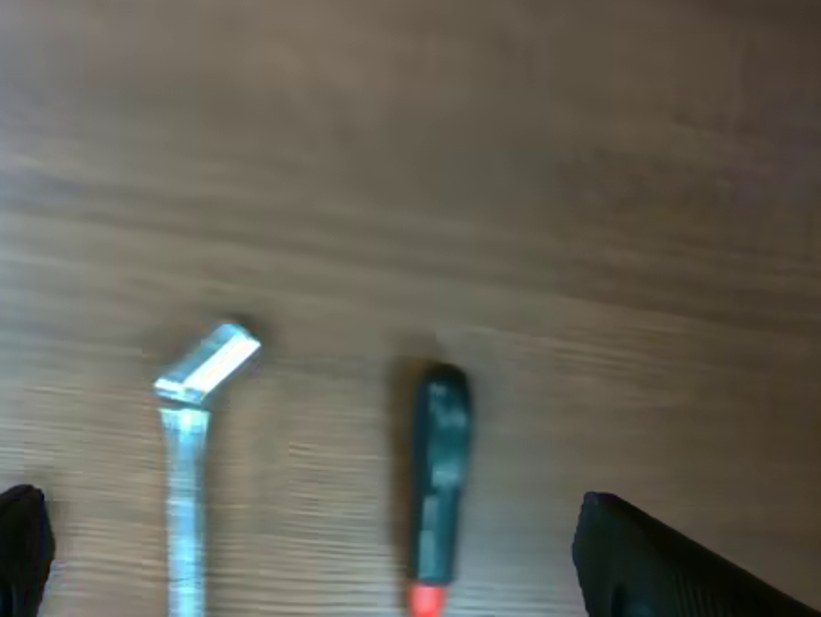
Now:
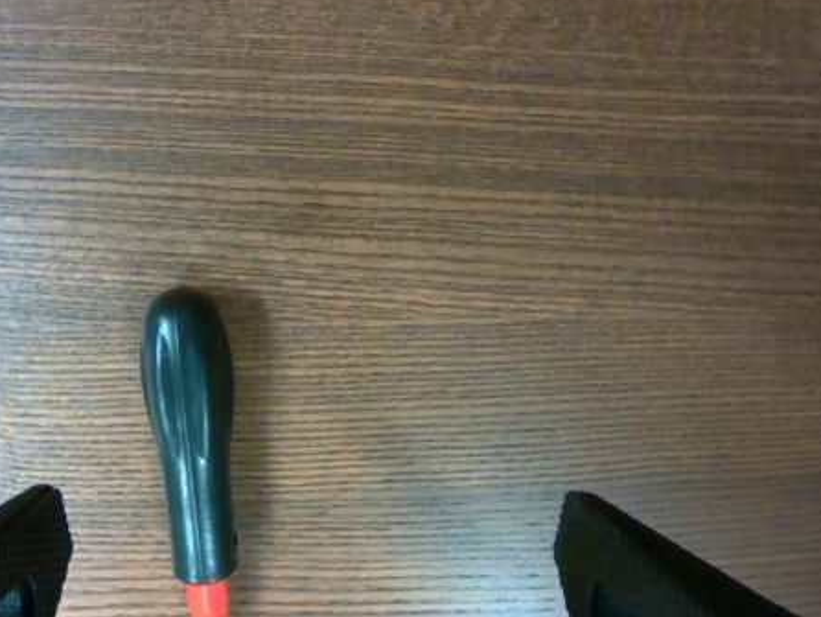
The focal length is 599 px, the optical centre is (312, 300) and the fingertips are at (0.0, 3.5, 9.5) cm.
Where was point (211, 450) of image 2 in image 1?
[455, 486]
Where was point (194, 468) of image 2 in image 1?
[443, 499]
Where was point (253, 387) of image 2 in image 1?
[468, 440]
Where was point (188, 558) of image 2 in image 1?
[426, 566]
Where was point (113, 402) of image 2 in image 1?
[364, 443]
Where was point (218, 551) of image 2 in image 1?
[446, 562]
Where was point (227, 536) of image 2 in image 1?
[452, 551]
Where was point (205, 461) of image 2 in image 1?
[449, 494]
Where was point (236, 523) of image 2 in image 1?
[459, 542]
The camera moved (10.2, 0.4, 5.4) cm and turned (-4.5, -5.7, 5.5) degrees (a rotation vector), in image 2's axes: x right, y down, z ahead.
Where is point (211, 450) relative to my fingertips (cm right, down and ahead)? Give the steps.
In image 1: (455, 486)
Lens distortion: small
With the camera's turn undone = (455, 486) rotated by (4.5, 5.7, -5.5) degrees = (531, 423)
Parallax in x = 531 − 211 = 320 px
Pixels from centre = 531 − 312 = 219 px
Depth = (focal length × move right − pixels from centre × move ahead) ÷ parallax = (599 × 10.2 − 219 × 5.4) ÷ 320 = (6109.8 − 1182.6) ÷ 320 = 4927.2 ÷ 320 = 15.4 cm
Right of the camera = (x − centre x) × depth ÷ focal length = (211 − 312) × 15.4 ÷ 599 = -2.6 cm
Down from the camera = (y − centre y) × depth ÷ focal length = (450 − 300) × 15.4 ÷ 599 = 3.9 cm
From the fingertips = (right, down, depth) − fingertips = (-2.6, 3.9, 15.4) − (0.0, 3.5, 9.5) = (-2.6, 0.4, 5.9) cm
Would closing now pinch that exact spot? no
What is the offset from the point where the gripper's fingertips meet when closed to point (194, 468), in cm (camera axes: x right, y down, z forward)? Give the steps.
In image 1: (443, 499)
Lens distortion: small
With the camera's turn undone = (443, 499) rotated by (4.5, 5.7, -5.5) degrees = (520, 437)
Parallax in x = 520 − 194 = 326 px
Pixels from centre = 520 − 312 = 208 px
Depth = (focal length × move right − pixels from centre × move ahead) ÷ parallax = (599 × 10.2 − 208 × 5.4) ÷ 326 = (6109.8 − 1123.2) ÷ 326 = 4986.6 ÷ 326 = 15.3 cm
Right of the camera = (x − centre x) × depth ÷ focal length = (194 − 312) × 15.3 ÷ 599 = -3.0 cm
Down from the camera = (y − centre y) × depth ÷ focal length = (468 − 300) × 15.3 ÷ 599 = 4.3 cm
From the fingertips = (right, down, depth) − fingertips = (-3.0, 4.3, 15.3) − (0.0, 3.5, 9.5) = (-3.0, 0.8, 5.8) cm
Would closing now pinch that exact spot? no
